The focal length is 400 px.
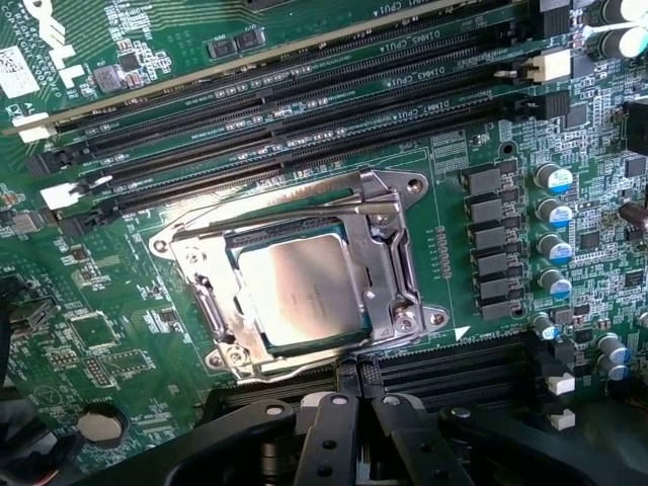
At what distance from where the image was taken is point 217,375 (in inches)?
6.94

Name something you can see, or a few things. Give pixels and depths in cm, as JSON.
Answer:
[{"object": "cpu", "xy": [302, 287], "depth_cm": 14.6}, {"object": "metal-framed socket", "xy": [390, 274], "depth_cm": 14.5}]

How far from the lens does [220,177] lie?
0.443ft

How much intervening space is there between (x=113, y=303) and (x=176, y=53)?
0.100 meters

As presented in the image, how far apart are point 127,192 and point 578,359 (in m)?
0.192

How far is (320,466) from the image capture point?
0.245ft

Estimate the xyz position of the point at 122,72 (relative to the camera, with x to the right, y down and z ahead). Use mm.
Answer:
(-63, -55, 123)

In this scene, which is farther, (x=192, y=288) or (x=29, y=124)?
(x=192, y=288)

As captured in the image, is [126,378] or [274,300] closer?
[274,300]

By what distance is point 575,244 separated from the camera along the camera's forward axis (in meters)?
0.146

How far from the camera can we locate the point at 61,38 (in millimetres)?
120

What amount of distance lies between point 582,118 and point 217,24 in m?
0.118

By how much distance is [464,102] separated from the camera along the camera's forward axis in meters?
0.124

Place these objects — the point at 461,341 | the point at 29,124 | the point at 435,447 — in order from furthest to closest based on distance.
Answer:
the point at 461,341, the point at 29,124, the point at 435,447

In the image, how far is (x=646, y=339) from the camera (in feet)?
0.539

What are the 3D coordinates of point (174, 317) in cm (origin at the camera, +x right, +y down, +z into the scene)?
(-6.1, 2.9, 16.2)

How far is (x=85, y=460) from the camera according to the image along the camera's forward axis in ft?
0.667

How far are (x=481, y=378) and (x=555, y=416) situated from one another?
0.101 feet
